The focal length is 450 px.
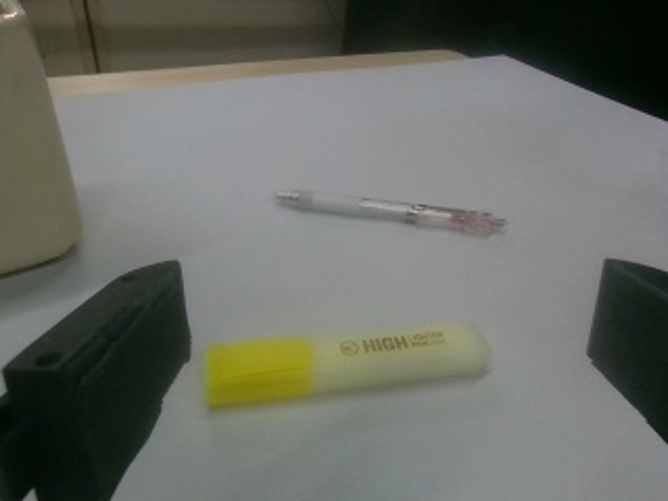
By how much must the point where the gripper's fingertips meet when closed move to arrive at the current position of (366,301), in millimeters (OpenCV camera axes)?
(4, 18, 117)

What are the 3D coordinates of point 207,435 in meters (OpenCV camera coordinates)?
(-0.046, 0.068, 0.167)

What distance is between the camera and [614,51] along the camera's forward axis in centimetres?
84.3

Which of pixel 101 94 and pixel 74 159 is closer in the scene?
pixel 74 159

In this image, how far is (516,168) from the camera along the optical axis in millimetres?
371

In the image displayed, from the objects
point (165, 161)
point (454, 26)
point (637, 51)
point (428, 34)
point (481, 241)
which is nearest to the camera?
point (481, 241)

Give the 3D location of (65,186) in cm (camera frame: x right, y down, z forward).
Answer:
(-12.2, -2.9, 20.7)

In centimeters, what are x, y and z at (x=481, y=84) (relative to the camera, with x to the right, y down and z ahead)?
(17.4, -19.6, 52.9)

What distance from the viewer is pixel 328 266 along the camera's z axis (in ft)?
0.810

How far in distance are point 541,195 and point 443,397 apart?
0.702ft

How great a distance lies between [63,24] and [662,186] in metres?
1.424

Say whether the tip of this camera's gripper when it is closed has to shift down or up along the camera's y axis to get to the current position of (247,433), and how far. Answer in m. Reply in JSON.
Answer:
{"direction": "down", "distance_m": 0.061}

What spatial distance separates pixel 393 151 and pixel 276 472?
26.7cm

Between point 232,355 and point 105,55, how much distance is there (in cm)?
146.0

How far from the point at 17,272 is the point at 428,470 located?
203mm

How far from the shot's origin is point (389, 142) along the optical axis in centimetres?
37.3

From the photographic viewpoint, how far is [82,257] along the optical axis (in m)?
0.228

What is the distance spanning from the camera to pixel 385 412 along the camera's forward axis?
0.601 feet

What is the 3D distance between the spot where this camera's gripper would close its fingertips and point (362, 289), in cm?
12.4

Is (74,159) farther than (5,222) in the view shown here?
Yes

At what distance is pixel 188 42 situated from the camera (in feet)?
4.838

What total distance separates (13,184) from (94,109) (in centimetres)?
18.8

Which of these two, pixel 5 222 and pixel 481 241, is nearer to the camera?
pixel 5 222

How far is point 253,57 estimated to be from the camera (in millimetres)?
1645

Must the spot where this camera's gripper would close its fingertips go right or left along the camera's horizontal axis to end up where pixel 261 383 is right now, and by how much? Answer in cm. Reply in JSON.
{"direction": "left", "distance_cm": 4.0}

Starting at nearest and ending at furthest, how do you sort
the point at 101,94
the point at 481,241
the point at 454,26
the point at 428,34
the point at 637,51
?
the point at 481,241 < the point at 101,94 < the point at 637,51 < the point at 454,26 < the point at 428,34

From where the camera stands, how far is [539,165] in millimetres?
379
